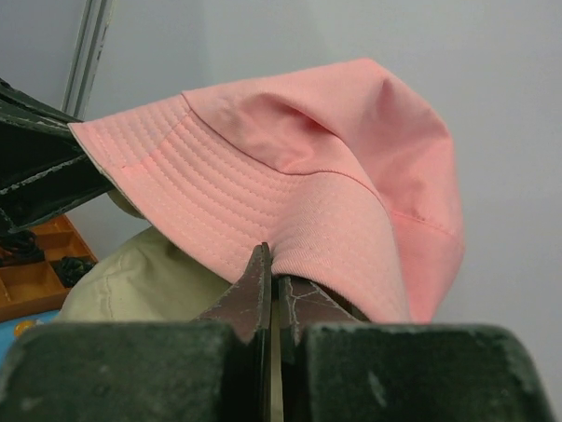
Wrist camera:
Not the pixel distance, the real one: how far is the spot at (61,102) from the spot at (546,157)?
Approx. 79.1 centimeters

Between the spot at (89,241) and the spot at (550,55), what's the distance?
Approx. 88.7 centimeters

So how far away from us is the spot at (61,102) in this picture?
Approx. 71.1 centimeters

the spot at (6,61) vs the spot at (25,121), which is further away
The spot at (6,61)

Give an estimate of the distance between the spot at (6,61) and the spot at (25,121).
Approx. 59.8 centimeters

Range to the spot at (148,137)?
Approx. 17.7 centimeters

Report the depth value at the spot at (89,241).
Approx. 84.4 centimeters

